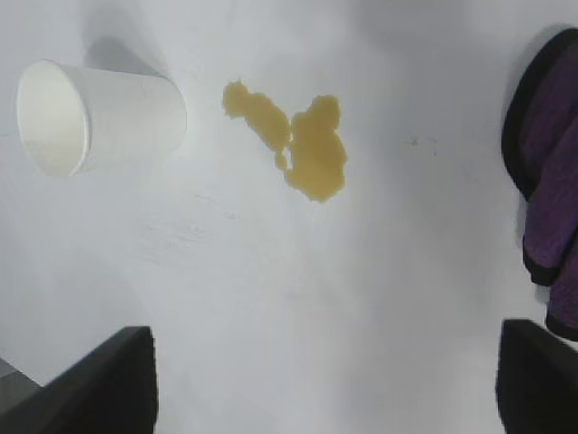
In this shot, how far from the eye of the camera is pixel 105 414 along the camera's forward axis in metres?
0.097

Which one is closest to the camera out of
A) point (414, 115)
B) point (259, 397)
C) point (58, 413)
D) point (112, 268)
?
point (58, 413)

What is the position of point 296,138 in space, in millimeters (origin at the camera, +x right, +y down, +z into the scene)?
(5, -45, 329)

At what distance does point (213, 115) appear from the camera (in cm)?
36.7

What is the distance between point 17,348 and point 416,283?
17.22 inches

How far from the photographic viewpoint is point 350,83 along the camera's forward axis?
0.302 meters

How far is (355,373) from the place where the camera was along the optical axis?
1.062ft

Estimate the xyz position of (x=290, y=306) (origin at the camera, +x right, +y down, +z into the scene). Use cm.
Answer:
(0.1, 5.4, 34.7)

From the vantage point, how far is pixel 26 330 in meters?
0.553

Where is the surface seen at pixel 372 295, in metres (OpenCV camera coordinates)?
(0.045, 0.043, 0.310)

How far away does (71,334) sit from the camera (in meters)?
0.504

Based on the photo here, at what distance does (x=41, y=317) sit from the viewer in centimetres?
53.2

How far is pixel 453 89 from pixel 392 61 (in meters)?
0.036

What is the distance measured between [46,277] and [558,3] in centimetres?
44.9

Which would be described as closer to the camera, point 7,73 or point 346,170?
point 346,170

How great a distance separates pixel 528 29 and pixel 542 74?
0.035 m

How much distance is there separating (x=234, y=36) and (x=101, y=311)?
249 mm

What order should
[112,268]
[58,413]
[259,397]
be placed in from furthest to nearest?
[112,268] > [259,397] > [58,413]

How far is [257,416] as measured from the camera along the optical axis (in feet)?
1.232

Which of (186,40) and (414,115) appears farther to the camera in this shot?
(186,40)

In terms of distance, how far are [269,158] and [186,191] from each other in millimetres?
77

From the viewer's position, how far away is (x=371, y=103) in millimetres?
295
